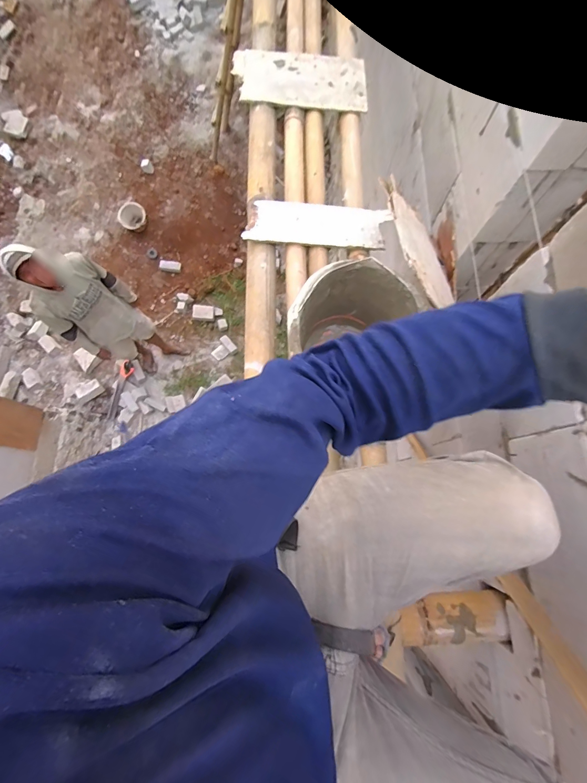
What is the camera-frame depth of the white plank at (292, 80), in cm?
103.7
